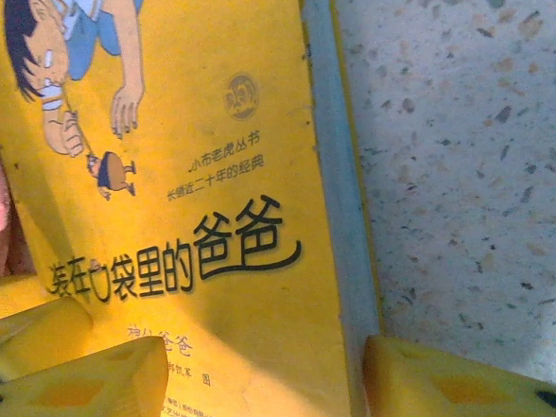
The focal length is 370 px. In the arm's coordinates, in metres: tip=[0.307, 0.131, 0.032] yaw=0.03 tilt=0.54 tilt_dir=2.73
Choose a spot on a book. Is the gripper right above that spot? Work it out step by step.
Book: pixel (172, 124)
Going straight down, the gripper lands at: (268, 349)
Gap right in the picture ≈ -0.029 m
Gap up in the picture ≈ 0.057 m
Picture right, in the arm's axes = (cos(yaw), sin(yaw)) = (cos(0.03), sin(0.03)) = (1.000, 0.030)
Picture up, in the arm's axes = (-sin(yaw), cos(yaw)) = (-0.030, 1.000)
Move = gap right · picture right + gap up · picture up = -0.029 · (1.000, 0.030) + 0.057 · (-0.030, 1.000) = (-0.031, 0.056) m
Goal = tip + move = (0.307, 0.131) + (-0.031, 0.056) = (0.276, 0.187) m
Distance to move = √((-0.031)² + 0.056²) = 0.064 m
Lined up (within 0.02 m)? 0.064 ≥ 0.02, so no
